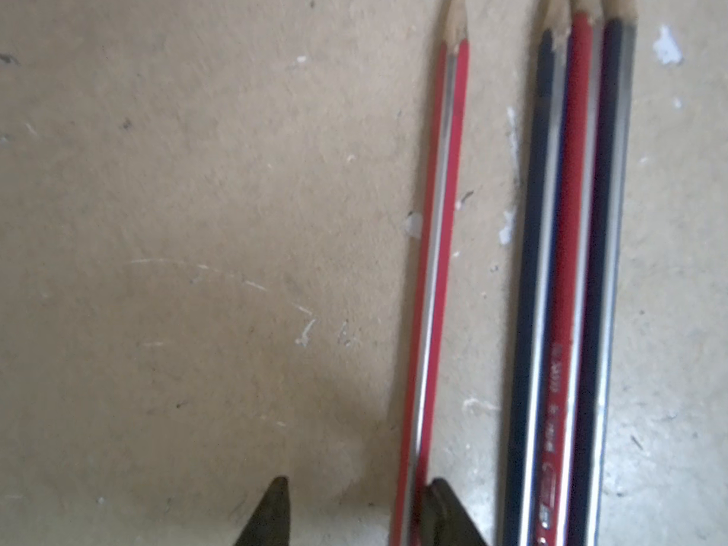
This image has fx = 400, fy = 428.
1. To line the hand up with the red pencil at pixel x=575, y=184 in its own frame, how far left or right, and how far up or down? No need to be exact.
0.05 m to the right, then 0.06 m up
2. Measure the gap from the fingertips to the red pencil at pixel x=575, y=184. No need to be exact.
~0.09 m
